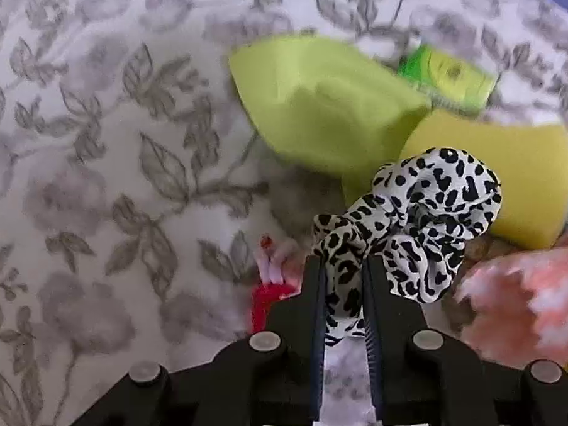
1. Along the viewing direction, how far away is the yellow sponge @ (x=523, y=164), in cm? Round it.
19
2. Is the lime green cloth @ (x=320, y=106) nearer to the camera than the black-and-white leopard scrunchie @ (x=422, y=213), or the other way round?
black-and-white leopard scrunchie
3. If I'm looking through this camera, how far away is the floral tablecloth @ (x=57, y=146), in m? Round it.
0.22
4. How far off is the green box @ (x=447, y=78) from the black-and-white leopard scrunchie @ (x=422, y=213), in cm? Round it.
14
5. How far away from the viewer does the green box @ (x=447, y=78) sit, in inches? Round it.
10
